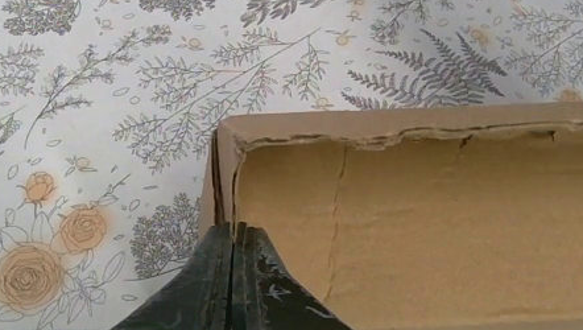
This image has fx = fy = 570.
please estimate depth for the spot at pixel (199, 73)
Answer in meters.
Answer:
It's roughly 0.39 m from the lens.
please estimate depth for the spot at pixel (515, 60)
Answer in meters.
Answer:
It's roughly 0.44 m from the lens.
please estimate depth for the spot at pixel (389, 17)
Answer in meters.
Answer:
It's roughly 0.44 m from the lens.
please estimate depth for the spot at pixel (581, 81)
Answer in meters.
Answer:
It's roughly 0.44 m from the lens.
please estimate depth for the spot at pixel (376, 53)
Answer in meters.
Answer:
It's roughly 0.42 m from the lens.
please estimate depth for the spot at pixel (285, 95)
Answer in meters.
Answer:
It's roughly 0.39 m from the lens.
